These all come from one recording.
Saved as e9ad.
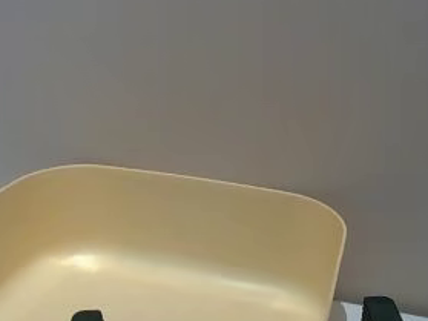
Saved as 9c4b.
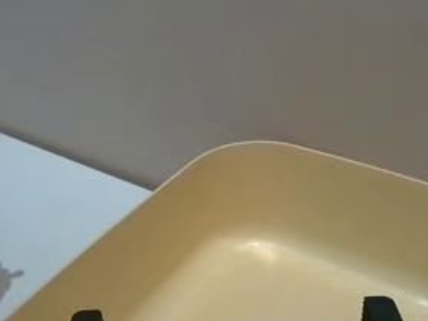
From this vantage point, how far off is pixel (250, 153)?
39.1 cm
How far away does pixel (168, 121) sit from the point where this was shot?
45.4 cm
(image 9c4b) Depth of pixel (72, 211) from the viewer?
48.9 cm
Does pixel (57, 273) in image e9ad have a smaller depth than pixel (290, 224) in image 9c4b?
Nope
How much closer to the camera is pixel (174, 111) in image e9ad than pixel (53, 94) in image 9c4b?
7.2 cm
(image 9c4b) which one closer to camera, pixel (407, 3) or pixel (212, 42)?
Pixel (407, 3)
